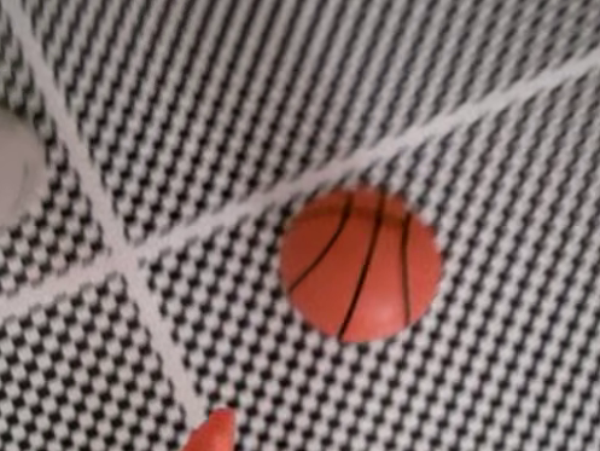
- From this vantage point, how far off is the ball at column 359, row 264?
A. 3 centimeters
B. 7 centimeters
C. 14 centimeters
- C. 14 centimeters
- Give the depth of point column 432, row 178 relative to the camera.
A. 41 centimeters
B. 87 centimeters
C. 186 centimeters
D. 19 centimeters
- D. 19 centimeters
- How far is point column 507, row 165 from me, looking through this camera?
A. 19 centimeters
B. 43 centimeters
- A. 19 centimeters
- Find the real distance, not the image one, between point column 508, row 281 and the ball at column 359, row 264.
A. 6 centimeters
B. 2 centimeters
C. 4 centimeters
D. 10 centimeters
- D. 10 centimeters
